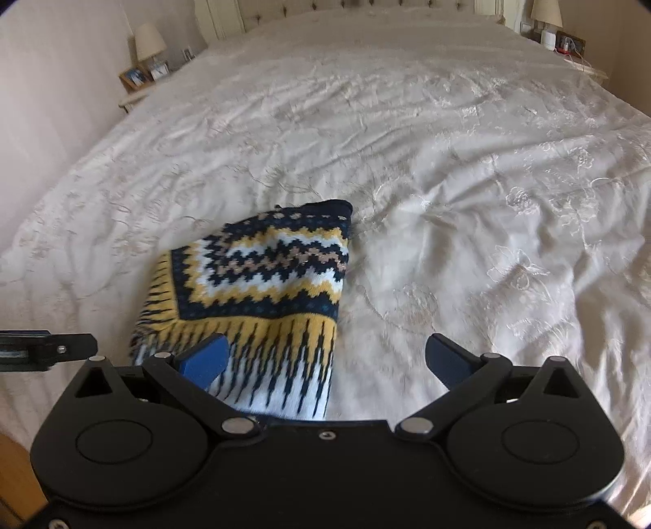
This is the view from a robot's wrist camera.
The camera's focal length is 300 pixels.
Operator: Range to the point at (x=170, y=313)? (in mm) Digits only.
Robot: 306
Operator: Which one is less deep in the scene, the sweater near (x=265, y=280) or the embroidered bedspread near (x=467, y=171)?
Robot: sweater
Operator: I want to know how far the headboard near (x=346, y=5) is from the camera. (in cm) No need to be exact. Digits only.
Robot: 117
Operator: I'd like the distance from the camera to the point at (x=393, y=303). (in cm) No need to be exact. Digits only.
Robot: 29
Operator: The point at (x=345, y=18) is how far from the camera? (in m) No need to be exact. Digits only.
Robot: 1.05
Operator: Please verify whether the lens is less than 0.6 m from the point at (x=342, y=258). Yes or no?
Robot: yes
